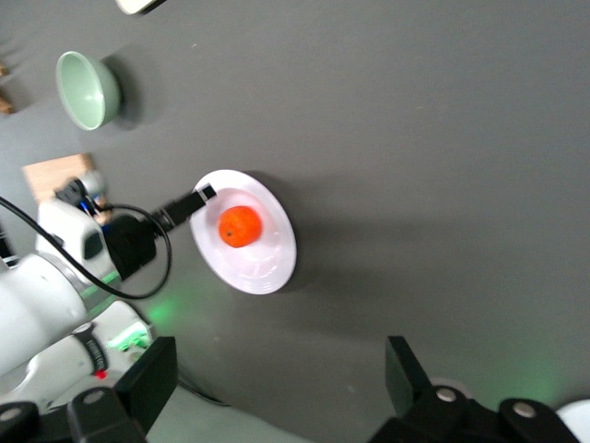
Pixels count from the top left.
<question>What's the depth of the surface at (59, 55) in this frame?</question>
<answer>Approx. 71.7cm</answer>
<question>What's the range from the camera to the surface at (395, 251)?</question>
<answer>Approx. 47.3cm</answer>
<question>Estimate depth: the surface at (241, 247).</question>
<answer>Approx. 61.7cm</answer>
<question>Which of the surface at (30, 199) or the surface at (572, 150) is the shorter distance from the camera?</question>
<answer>The surface at (572, 150)</answer>
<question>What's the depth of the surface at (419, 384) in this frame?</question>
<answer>Approx. 11.3cm</answer>
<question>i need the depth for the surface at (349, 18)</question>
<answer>Approx. 40.2cm</answer>
